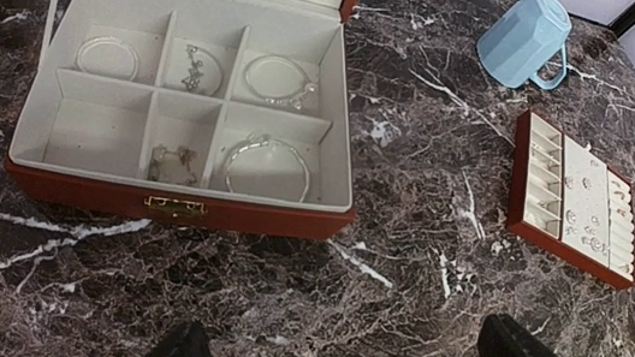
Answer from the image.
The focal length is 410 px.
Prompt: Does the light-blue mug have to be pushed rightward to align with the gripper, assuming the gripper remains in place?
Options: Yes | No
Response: No

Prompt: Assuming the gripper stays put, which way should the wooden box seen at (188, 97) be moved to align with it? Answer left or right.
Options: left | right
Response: right

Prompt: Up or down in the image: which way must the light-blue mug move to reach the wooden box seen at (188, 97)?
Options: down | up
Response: down

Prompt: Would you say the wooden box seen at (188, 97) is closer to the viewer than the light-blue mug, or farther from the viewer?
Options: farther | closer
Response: closer

